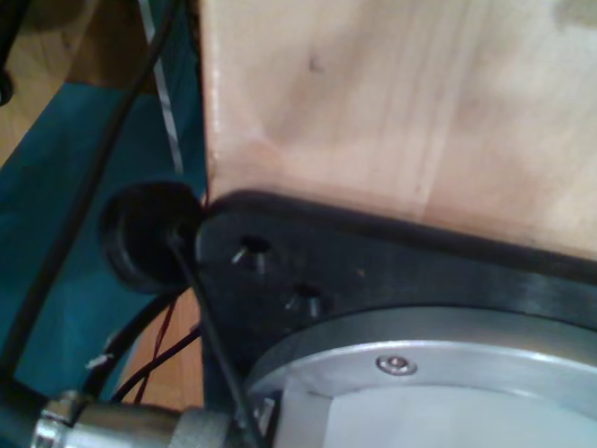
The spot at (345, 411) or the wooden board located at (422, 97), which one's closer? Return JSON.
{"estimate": "wooden board located at (422, 97)"}
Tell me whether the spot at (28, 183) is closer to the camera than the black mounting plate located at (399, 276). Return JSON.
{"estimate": false}
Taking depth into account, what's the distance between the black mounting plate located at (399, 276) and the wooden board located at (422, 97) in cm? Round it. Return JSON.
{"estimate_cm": 4}
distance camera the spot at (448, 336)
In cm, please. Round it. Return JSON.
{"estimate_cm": 14}
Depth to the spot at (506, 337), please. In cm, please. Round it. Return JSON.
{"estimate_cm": 14}
